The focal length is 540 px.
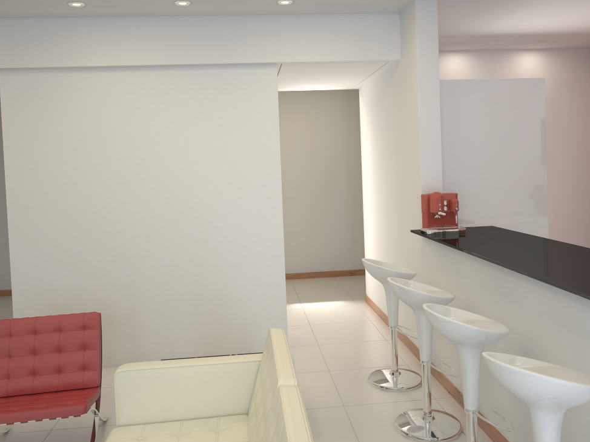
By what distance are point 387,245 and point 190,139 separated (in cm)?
240

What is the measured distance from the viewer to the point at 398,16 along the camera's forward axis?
4917 millimetres

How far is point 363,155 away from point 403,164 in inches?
67.1

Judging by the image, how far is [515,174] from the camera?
191 inches

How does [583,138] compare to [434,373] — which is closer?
[434,373]

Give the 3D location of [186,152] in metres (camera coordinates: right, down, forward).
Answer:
(-1.01, -0.64, 4.94)

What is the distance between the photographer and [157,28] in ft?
15.5

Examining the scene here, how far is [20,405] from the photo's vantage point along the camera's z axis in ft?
11.3

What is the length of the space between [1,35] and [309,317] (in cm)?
432

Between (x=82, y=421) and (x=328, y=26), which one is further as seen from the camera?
(x=328, y=26)

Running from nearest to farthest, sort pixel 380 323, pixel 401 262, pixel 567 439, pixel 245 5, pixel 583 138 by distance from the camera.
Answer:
pixel 567 439
pixel 245 5
pixel 401 262
pixel 380 323
pixel 583 138

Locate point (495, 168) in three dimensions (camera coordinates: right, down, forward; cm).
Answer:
(181, -48, 484)

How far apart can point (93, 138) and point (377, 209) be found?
315cm

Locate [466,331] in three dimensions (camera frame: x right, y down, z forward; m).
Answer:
(0.85, 0.55, 2.71)

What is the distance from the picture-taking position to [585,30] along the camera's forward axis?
19.3ft

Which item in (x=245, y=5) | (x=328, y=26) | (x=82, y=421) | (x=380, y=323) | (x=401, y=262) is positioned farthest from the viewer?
(x=380, y=323)

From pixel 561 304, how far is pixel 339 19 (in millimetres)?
3310

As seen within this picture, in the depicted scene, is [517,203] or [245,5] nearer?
[245,5]

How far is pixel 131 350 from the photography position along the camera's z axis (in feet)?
16.7

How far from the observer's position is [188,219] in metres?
5.01

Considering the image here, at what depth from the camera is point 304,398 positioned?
4249mm

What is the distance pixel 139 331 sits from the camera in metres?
5.06

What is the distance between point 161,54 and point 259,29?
0.92 m
